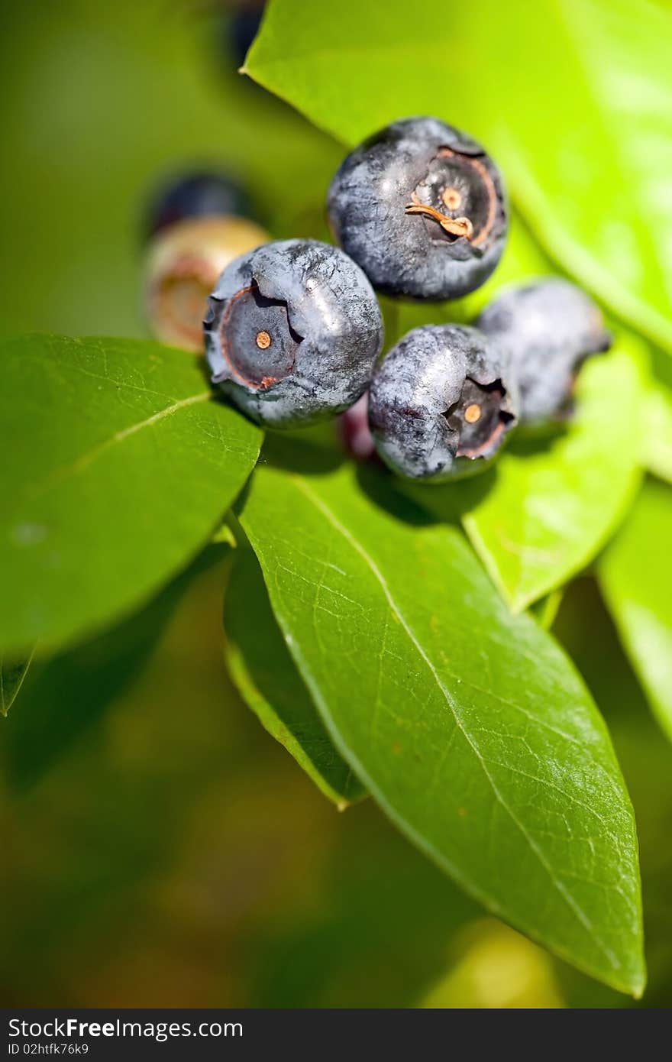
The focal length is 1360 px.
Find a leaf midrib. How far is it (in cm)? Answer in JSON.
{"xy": [462, 726], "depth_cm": 10.6}
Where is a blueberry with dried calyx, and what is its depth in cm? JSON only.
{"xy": [293, 331], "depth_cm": 10.7}
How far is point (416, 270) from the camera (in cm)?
11.0
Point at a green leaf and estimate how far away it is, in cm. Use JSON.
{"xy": [452, 713], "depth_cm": 10.6}
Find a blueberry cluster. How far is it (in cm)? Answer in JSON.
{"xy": [336, 315], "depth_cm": 10.6}
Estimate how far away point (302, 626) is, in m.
0.101
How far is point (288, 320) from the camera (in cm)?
10.7
